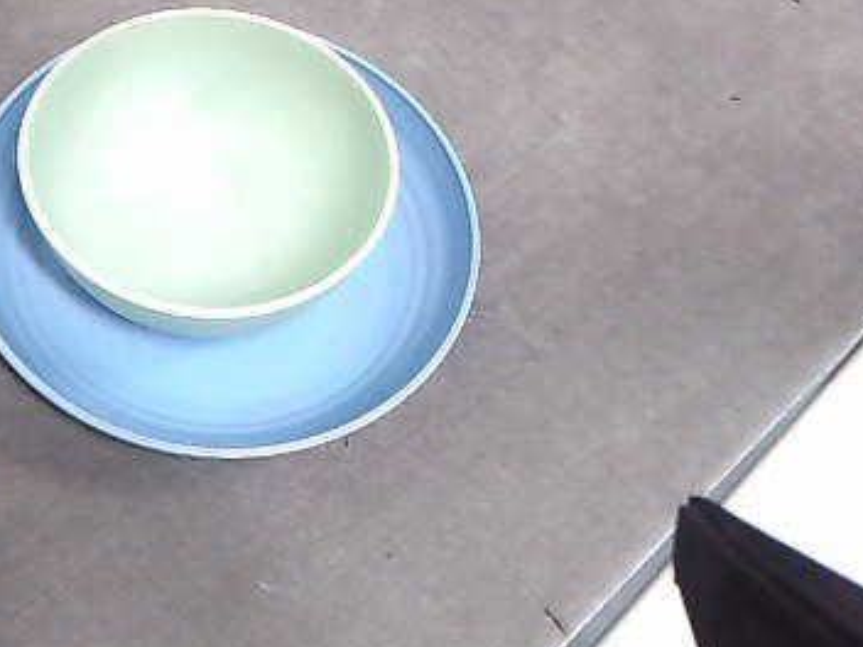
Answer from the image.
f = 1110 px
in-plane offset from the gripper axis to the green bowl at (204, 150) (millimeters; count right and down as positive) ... (-27, 44)
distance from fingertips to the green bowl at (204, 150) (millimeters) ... 344
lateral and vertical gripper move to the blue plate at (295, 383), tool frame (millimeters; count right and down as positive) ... (9, 113)
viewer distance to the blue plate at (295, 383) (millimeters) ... 410
